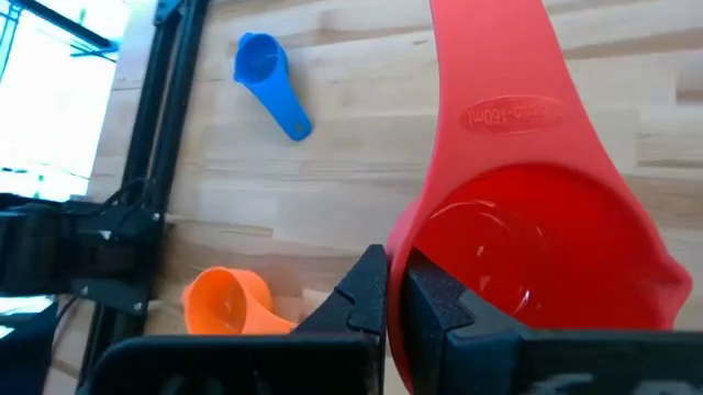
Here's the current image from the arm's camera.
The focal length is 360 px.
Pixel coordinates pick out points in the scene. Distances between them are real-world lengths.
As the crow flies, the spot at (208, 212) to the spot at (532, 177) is 40.2 centimetres.
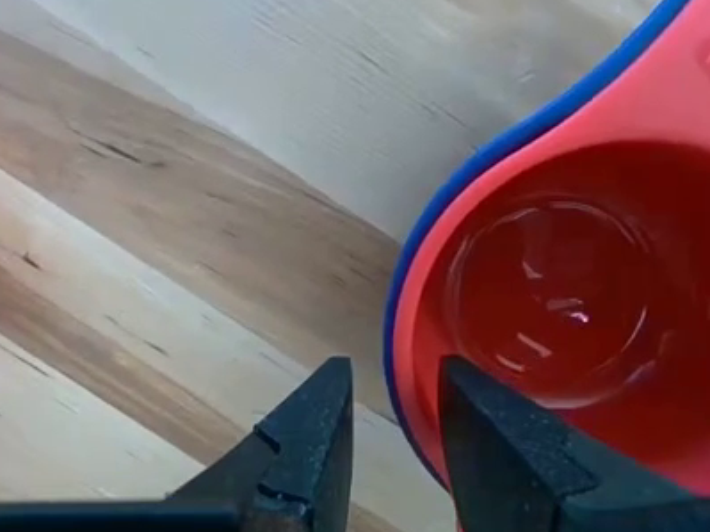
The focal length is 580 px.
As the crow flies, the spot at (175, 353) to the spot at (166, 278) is 2.2 centimetres.
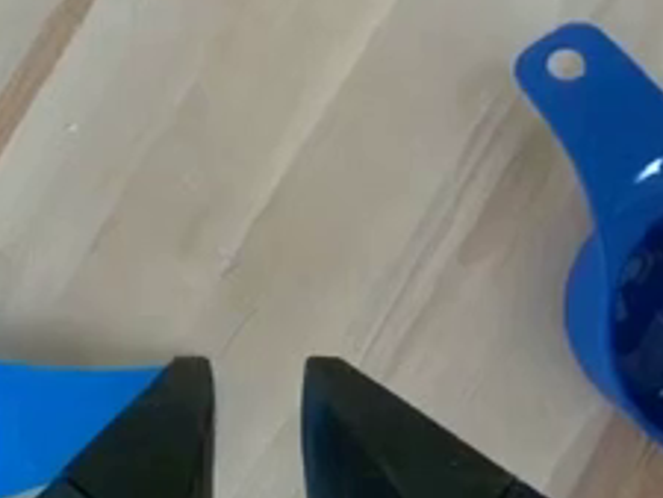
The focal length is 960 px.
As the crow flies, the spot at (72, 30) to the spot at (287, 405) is 15.0 centimetres.
